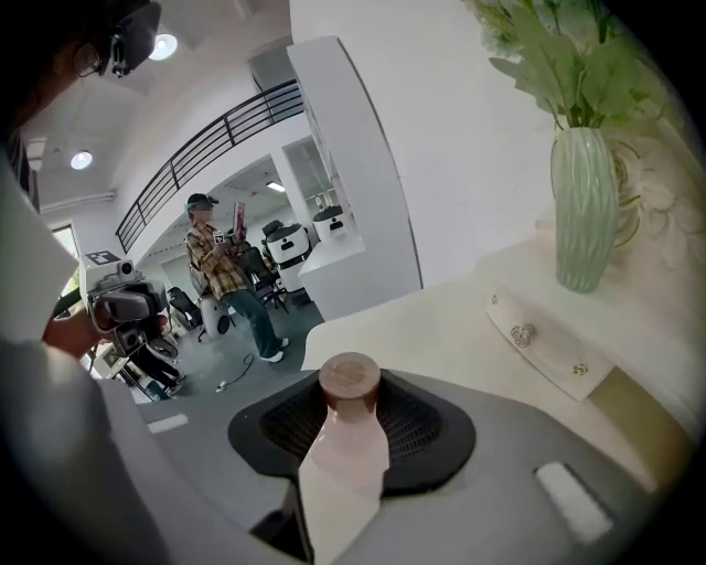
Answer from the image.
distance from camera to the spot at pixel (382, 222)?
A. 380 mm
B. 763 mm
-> B
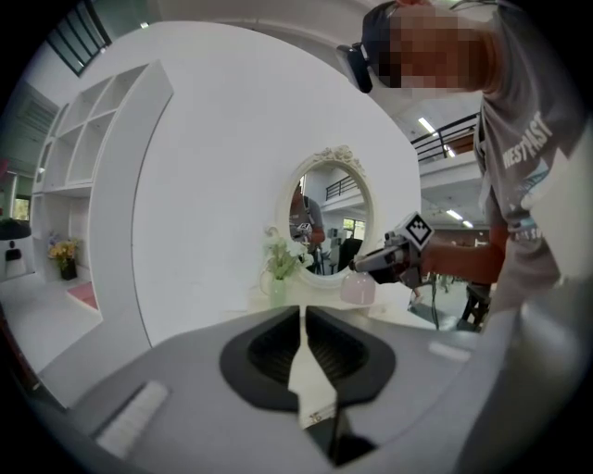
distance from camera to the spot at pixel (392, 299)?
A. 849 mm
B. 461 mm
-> A
